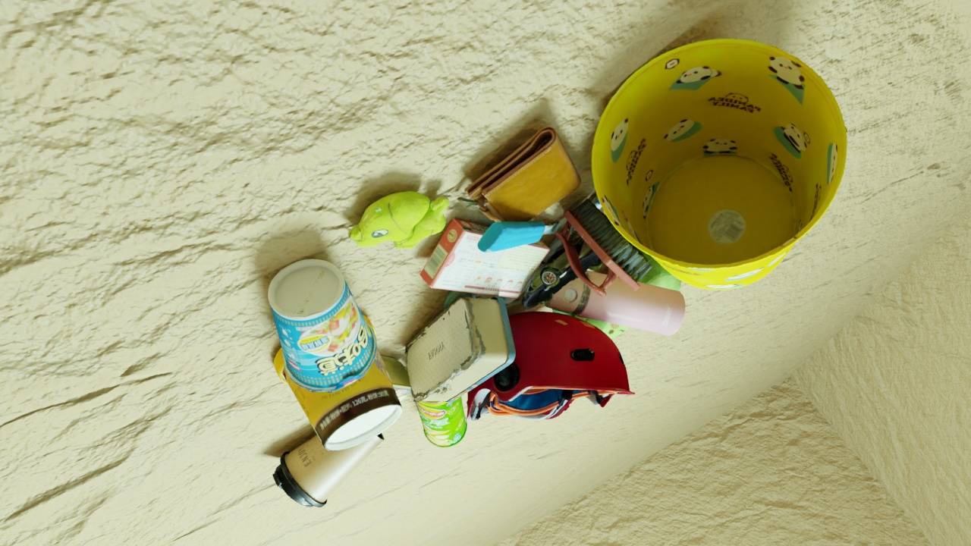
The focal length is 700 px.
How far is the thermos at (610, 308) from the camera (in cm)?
96.1
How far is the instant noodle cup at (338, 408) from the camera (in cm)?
77.5
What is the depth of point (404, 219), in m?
0.651
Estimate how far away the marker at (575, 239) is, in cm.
87.8
